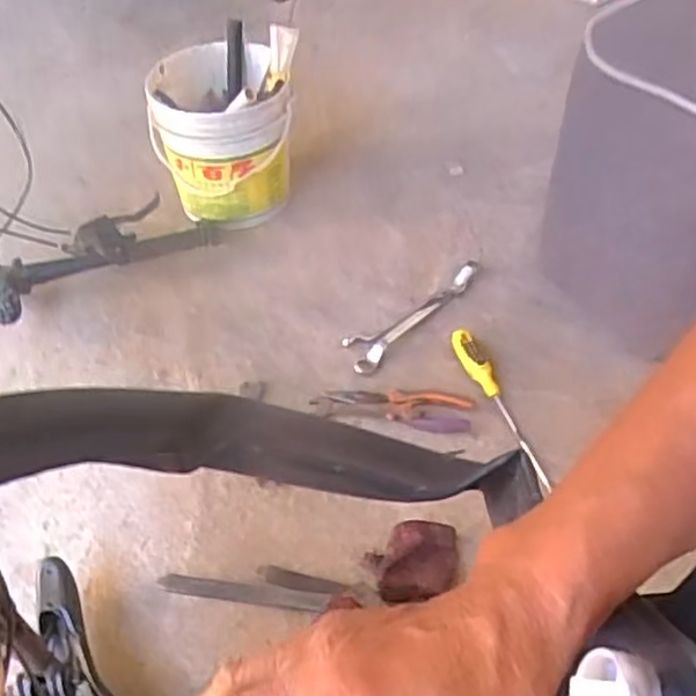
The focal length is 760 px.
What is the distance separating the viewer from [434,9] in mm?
1641

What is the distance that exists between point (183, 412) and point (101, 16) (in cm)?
151.1

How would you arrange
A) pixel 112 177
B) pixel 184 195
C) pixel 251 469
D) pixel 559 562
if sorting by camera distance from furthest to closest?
pixel 112 177 > pixel 184 195 > pixel 251 469 > pixel 559 562

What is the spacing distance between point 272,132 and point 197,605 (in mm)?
659

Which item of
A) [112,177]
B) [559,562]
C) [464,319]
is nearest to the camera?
[559,562]

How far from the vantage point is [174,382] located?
1009 millimetres

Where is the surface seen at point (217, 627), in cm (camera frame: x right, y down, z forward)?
(-14.0, 29.9, 75.9)

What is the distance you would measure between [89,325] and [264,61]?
0.48 m

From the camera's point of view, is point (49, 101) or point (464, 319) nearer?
point (464, 319)

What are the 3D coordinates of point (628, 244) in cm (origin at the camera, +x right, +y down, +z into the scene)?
(31.1, -10.7, 90.8)

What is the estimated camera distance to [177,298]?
1.10 m

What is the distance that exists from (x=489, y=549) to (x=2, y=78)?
1.60 metres

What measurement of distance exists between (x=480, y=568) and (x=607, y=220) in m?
0.71

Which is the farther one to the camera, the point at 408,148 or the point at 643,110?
the point at 408,148

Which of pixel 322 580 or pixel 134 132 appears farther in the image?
pixel 134 132

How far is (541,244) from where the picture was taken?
1108 millimetres

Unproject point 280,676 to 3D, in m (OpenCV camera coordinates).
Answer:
(-0.026, 0.126, 0.270)

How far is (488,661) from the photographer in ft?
0.84

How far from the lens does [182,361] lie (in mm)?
1034

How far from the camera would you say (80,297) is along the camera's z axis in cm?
108.7

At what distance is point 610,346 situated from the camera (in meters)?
0.97

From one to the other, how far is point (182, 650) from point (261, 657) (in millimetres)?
513

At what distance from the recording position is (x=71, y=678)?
633 millimetres
